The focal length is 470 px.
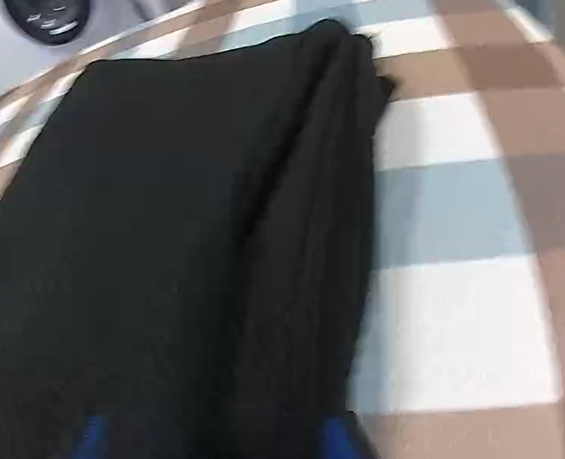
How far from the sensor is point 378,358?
0.515 ft

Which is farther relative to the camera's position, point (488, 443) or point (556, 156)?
point (556, 156)

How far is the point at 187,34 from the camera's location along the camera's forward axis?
473mm

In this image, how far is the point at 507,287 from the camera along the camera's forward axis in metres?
0.160

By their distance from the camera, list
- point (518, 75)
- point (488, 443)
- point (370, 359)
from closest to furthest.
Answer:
point (488, 443) < point (370, 359) < point (518, 75)

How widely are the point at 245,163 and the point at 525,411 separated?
0.148 m

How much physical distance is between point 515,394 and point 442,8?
1.043 feet

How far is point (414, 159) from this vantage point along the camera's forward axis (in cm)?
22.3

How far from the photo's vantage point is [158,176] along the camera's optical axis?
21.5 cm

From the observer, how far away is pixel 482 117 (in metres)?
0.231

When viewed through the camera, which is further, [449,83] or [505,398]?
[449,83]

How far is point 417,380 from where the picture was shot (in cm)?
14.6

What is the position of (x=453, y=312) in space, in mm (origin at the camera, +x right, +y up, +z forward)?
(63, -28, 160)

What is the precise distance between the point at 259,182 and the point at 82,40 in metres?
2.386

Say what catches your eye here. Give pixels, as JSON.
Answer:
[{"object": "garment", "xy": [179, 254]}]

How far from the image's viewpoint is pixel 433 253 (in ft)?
0.595

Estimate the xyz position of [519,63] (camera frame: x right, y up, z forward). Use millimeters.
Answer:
(154, 111, 259)

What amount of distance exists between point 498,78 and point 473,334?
177 mm
